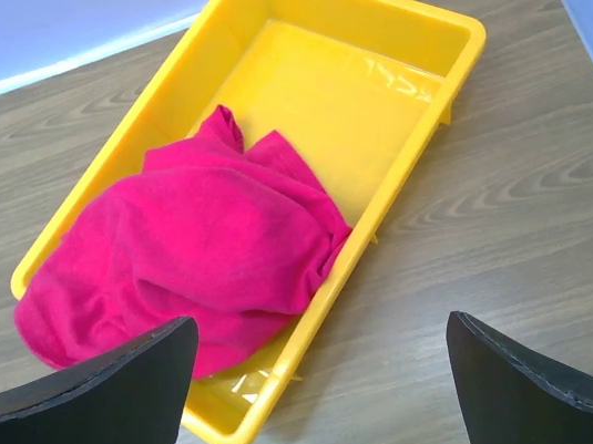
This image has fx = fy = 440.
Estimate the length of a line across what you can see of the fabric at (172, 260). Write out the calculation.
Physical size ≈ 16.6 cm
Endpoints: (109, 189), (253, 351)
Size in the image = √((253 − 109)² + (351 − 189)²) = 217 px
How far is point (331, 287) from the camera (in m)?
0.301
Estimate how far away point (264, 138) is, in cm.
40.6
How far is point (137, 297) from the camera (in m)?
0.305
